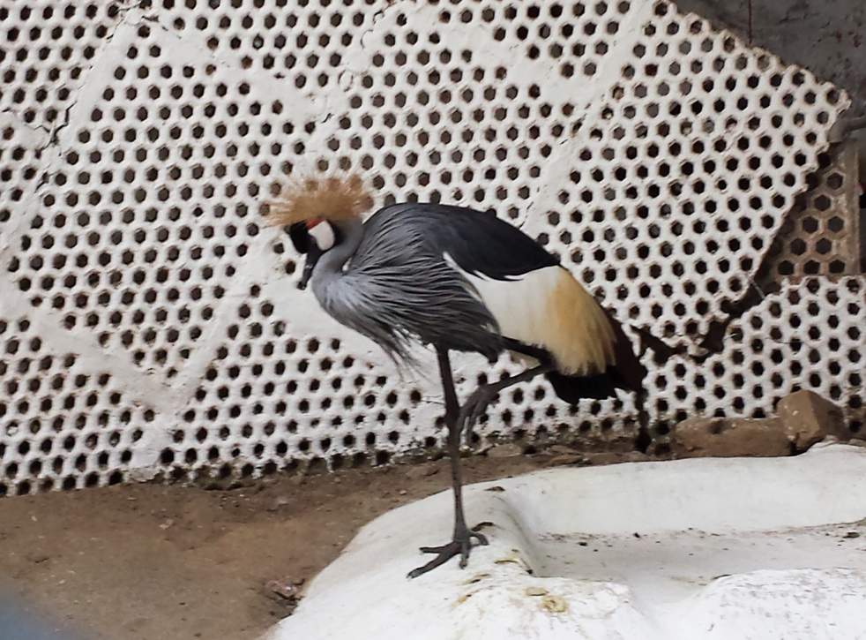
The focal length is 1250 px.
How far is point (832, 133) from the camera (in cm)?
331.7
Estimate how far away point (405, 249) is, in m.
2.233
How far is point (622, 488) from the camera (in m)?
2.810
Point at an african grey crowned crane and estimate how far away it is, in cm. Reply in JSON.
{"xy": [452, 303], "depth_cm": 221.5}
